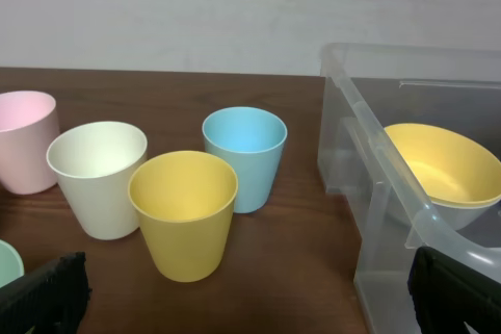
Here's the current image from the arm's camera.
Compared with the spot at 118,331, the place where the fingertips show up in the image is higher.
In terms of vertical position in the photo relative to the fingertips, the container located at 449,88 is further up.
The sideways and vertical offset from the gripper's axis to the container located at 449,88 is 22.5cm to the right and 3.1cm down.
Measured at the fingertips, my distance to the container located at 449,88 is 36.5cm.
